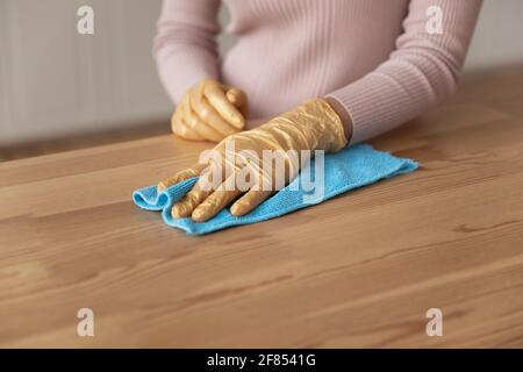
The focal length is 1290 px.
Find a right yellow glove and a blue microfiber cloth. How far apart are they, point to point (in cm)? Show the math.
Right yellow glove: pixel (249, 155), depth ≈ 139.1 cm
Blue microfiber cloth: pixel (291, 195), depth ≈ 134.0 cm
Difference across the image ≈ 6.2 cm
Depth difference = 139.1 - 134.0 = 5.1 cm
Distance = sqrt(difference across the image^2 + depth difference^2) = sqrt(6.2^2 + 5.1^2) = 8.0 cm
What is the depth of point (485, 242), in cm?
124.9
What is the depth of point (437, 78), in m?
1.57
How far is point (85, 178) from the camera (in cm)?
140.9
